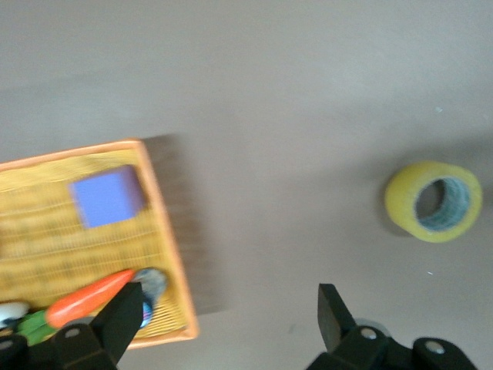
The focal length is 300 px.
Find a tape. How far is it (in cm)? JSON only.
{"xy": [457, 212], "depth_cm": 41.3}
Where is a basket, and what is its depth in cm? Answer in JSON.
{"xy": [51, 256], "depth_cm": 44.5}
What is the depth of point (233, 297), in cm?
47.5
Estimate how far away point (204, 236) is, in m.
0.449
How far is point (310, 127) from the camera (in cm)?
42.1
